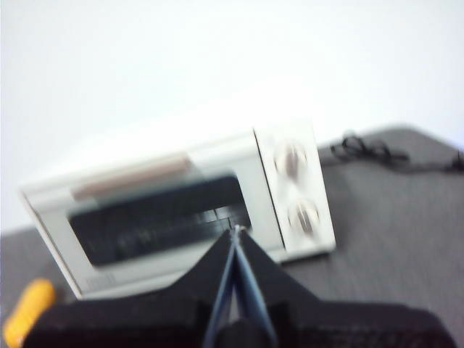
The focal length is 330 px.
Are the gripper fingertips closer than 50 cm to the beige bar handle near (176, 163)?
A: No B: Yes
B
How far do the fingertips need to slide left or right to match up with the cream-white boxy toaster oven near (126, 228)?
A: 14 cm to the left B: 14 cm to the right
A
remaining gripper advance to the cream-white boxy toaster oven?
A: 26 cm B: 37 cm
A
